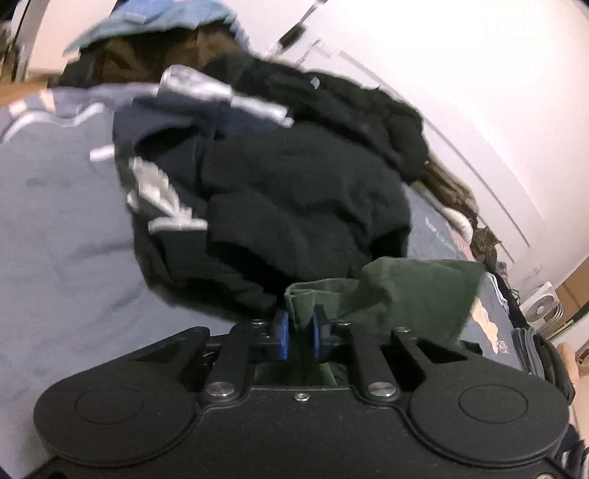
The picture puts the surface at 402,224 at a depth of 11.1 in.
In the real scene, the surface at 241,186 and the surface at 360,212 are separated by 4.5 in, point to point.
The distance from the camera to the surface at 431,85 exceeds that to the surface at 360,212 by 38.2 in.
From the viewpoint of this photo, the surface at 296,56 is 53.8 in away.
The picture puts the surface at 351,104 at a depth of 40.6 in.
